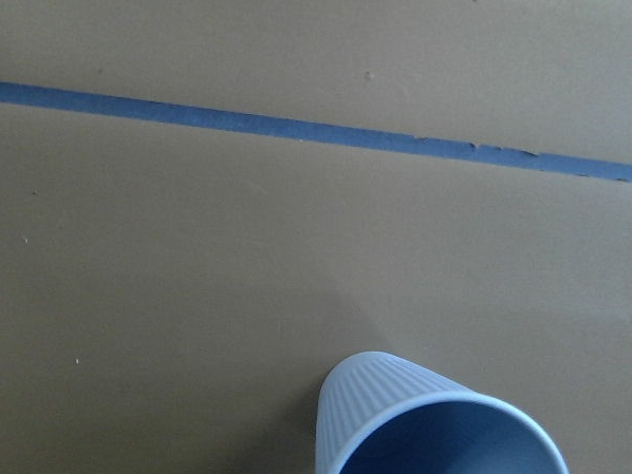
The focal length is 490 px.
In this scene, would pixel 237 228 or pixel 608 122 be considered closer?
pixel 237 228

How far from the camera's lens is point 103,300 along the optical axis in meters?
0.242

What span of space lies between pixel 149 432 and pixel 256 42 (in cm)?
20.3

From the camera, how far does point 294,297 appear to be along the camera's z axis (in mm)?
252

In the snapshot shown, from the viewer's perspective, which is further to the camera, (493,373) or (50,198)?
(493,373)

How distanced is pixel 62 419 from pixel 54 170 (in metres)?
0.122

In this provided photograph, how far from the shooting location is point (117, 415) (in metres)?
0.243

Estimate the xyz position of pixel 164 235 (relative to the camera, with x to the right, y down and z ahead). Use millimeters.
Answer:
(-75, -1, 245)

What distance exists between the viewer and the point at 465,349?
26.1cm

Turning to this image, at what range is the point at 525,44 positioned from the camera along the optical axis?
264 mm

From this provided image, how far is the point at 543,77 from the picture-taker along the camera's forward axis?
0.265 meters

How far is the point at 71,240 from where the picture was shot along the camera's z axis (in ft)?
0.787

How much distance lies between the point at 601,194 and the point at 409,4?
5.78 inches

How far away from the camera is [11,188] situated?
0.237m

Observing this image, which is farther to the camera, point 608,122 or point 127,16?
point 608,122

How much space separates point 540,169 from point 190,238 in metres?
0.189

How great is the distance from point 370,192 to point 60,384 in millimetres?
181

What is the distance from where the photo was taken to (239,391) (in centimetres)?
24.9

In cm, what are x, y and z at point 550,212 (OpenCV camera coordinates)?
(12.7, -1.3, 26.6)

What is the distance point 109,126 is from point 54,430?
151 mm

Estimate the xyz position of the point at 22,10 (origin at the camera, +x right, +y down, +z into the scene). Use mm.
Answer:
(-141, -110, 237)
